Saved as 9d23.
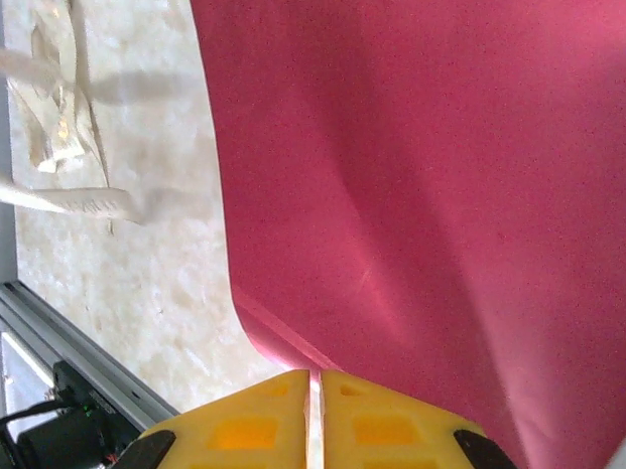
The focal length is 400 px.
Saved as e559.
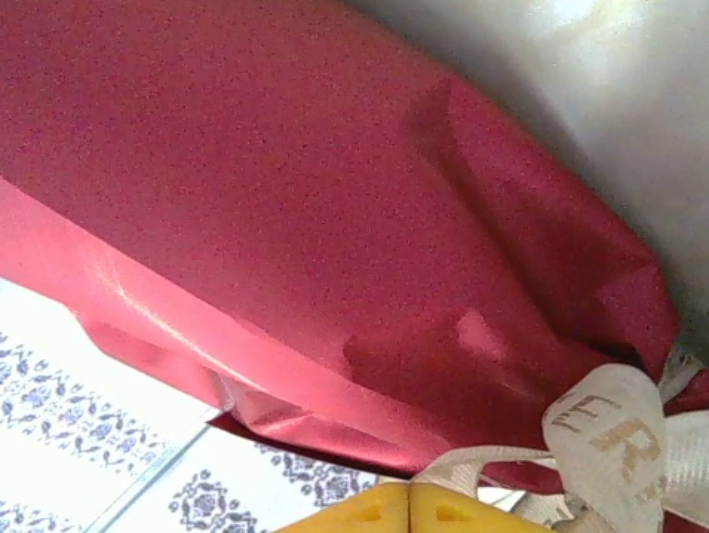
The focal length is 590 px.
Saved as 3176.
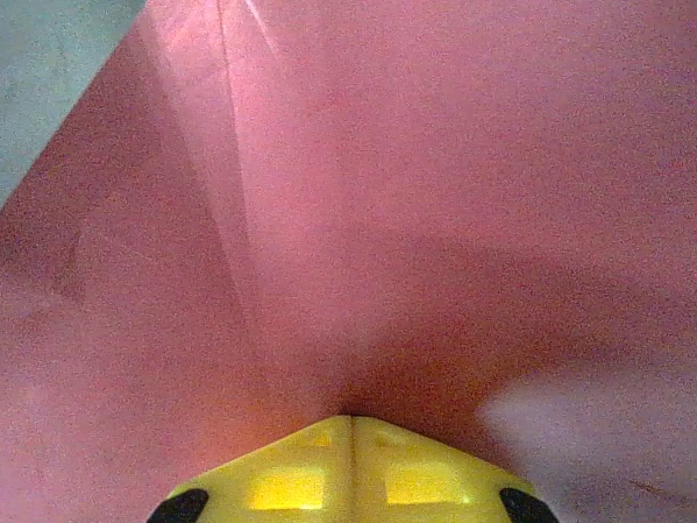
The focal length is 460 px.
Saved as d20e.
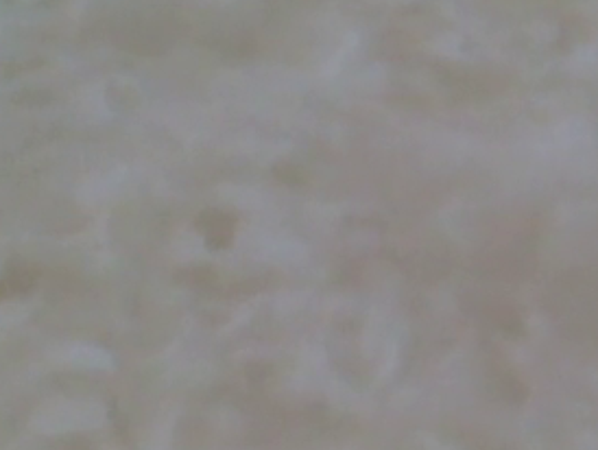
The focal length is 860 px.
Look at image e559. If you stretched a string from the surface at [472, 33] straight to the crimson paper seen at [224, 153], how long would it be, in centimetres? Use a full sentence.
The distance from the surface at [472, 33] to the crimson paper seen at [224, 153] is 6.3 centimeters.
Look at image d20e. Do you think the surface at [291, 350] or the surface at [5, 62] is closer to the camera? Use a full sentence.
Of the surface at [291, 350] and the surface at [5, 62], the camera is closer to the surface at [291, 350].
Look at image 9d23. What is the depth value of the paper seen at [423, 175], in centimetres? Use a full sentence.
Along the camera's viewing axis, the paper seen at [423, 175] is 16.8 centimeters out.
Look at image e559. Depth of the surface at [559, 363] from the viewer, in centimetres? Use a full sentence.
The distance between the lens and the surface at [559, 363] is 10.5 centimeters.
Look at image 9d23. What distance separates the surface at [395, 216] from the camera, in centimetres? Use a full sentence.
Seen from the camera, the surface at [395, 216] lies at a depth of 17.5 centimeters.
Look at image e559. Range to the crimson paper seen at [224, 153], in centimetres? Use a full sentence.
From where the picture was taken, the crimson paper seen at [224, 153] is about 9.3 centimeters away.
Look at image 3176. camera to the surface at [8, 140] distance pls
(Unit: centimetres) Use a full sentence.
The image puts the surface at [8, 140] at a depth of 10.2 centimeters.
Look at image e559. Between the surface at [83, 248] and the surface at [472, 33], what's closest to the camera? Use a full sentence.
For the surface at [83, 248] versus the surface at [472, 33], closer to the camera is the surface at [83, 248].
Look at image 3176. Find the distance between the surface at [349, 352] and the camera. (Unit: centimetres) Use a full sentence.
The range from the camera to the surface at [349, 352] is 8.5 centimeters.
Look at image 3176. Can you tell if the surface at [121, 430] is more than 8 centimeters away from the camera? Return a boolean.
True
